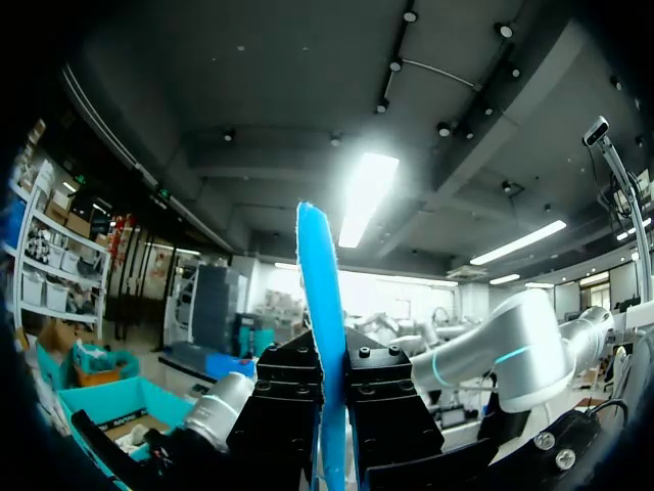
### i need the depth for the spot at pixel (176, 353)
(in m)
1.226

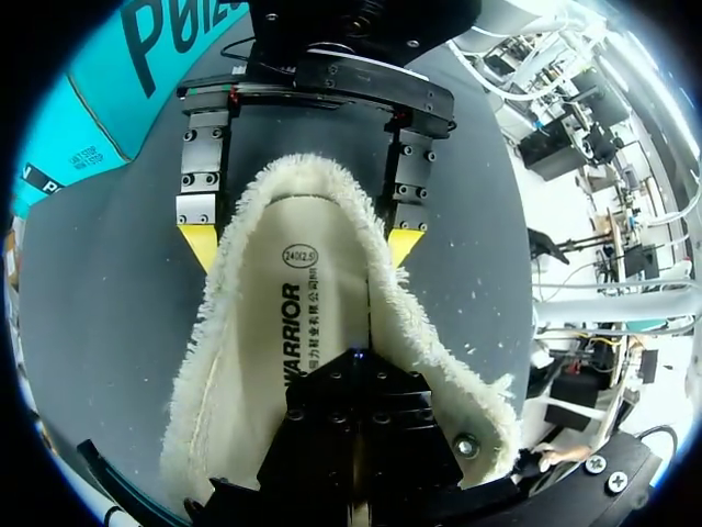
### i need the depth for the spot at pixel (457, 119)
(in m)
0.207

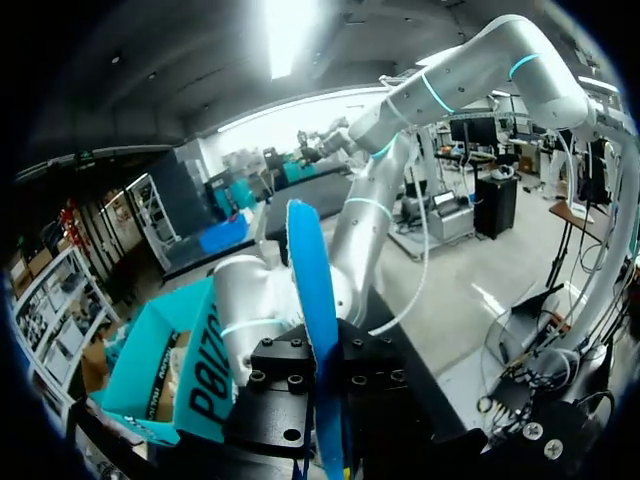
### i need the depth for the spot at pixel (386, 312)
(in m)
0.449

